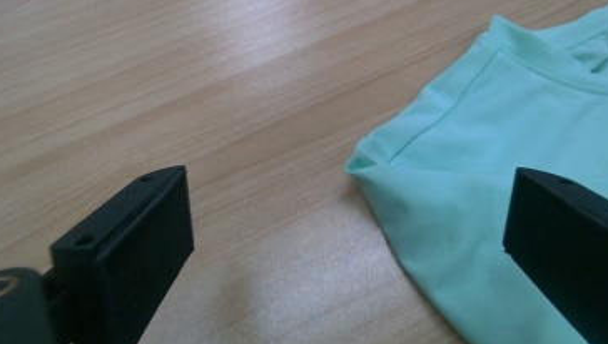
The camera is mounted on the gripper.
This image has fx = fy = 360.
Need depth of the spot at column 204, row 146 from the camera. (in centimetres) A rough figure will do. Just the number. 15
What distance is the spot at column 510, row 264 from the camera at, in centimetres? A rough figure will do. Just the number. 12
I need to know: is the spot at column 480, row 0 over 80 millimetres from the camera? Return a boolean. true
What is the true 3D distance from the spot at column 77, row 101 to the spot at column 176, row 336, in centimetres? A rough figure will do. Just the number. 12
